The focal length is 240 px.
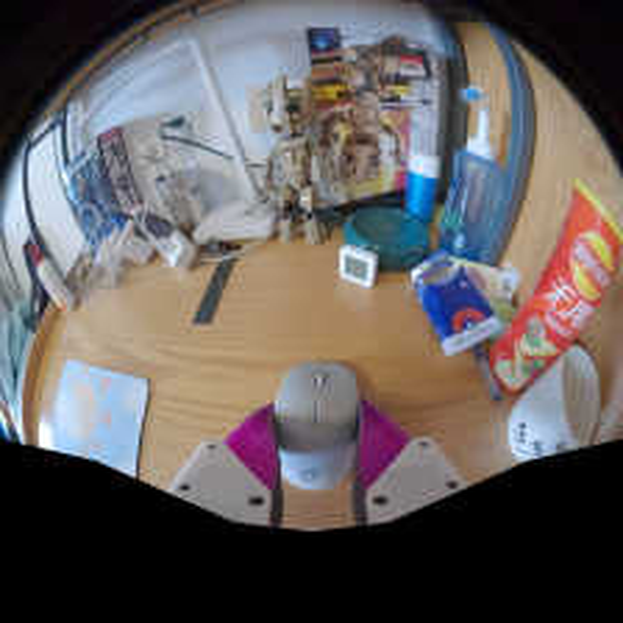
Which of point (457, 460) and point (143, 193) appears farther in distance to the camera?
point (143, 193)

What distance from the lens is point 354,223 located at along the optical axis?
0.32m

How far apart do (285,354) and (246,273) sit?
0.14 meters

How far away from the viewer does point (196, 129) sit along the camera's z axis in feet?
1.01

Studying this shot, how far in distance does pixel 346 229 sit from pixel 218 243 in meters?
0.19

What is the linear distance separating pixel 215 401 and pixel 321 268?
207 mm

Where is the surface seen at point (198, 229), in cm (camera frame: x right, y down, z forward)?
(-19.6, -14.1, 37.3)

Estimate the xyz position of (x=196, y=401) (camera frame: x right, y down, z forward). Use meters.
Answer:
(-0.114, 0.089, 0.207)

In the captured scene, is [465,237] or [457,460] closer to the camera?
[457,460]

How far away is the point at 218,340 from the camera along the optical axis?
25.3 cm

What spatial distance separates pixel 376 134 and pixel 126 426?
0.50 m

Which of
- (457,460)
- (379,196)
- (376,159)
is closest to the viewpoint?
(457,460)

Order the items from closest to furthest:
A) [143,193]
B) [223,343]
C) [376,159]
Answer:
[223,343] < [376,159] < [143,193]

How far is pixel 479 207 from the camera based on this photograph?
233 millimetres

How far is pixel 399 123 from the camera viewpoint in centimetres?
25.7

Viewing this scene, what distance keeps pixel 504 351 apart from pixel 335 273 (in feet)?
0.72

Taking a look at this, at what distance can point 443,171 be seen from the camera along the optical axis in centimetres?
31.0

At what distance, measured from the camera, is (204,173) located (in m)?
0.38

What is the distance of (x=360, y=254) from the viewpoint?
26.3 centimetres

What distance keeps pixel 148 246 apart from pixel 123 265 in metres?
0.08

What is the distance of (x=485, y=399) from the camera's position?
0.18m

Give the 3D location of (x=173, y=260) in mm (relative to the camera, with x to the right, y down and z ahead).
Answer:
(-202, -74, 309)

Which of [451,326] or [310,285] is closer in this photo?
[451,326]
